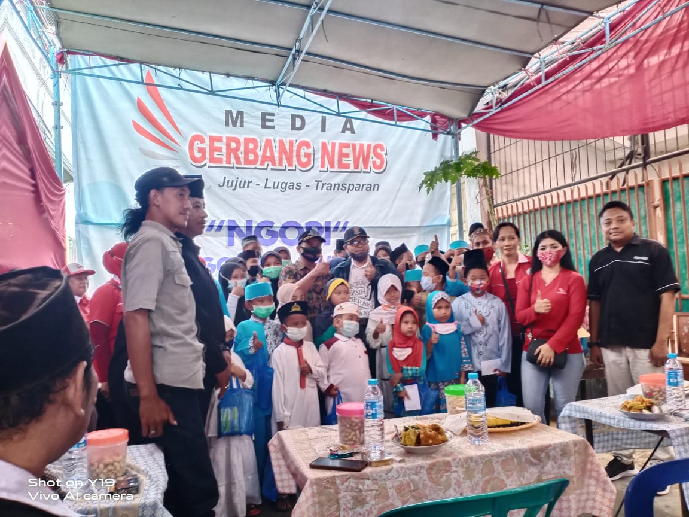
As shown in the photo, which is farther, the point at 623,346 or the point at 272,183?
the point at 272,183

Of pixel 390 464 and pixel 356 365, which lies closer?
pixel 390 464

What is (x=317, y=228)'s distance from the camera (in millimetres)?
6883

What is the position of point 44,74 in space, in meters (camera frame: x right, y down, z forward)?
(-3.39, -2.08, 5.69)

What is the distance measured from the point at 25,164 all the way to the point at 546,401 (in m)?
4.48

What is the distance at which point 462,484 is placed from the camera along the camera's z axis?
1.96 metres

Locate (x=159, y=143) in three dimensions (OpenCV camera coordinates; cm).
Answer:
(-230, -144, 628)

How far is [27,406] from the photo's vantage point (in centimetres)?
81

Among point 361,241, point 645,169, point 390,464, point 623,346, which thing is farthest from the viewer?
point 645,169

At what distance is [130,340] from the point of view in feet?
7.16

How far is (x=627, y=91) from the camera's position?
4.59m

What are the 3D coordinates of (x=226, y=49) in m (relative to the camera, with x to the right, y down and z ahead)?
(-1.24, -2.20, 5.29)

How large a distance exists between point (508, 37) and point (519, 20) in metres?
0.28

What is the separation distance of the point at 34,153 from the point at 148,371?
2.79 m

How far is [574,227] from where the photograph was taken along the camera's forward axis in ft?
23.1

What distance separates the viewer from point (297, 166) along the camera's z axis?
6.83m

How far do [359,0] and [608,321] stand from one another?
3.26 meters

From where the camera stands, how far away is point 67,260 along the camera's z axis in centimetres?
564

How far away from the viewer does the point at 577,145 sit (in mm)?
7516

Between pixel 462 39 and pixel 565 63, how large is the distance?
4.07ft

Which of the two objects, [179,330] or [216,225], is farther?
[216,225]

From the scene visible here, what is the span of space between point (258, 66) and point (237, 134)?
1.21m

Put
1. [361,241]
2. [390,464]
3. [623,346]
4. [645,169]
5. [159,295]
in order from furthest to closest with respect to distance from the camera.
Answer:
1. [645,169]
2. [361,241]
3. [623,346]
4. [159,295]
5. [390,464]
